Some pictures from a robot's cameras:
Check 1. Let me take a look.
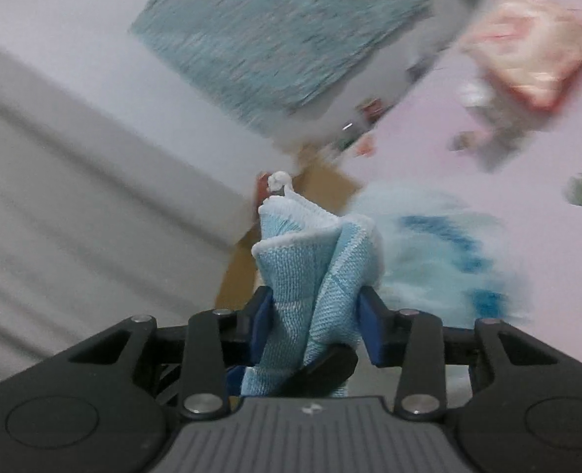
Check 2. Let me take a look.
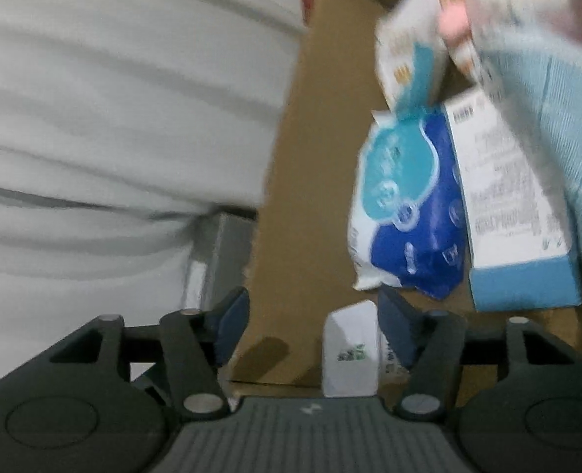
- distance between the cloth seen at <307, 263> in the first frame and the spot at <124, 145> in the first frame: 2.0 metres
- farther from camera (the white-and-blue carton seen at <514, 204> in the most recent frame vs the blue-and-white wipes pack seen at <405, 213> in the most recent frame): the blue-and-white wipes pack
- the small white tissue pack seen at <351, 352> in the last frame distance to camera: 0.2 metres
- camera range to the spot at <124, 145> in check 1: 1.8 metres
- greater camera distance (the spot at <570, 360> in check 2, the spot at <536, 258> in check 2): the spot at <536, 258> in check 2
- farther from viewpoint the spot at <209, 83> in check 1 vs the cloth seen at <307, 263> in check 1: the spot at <209, 83> in check 1
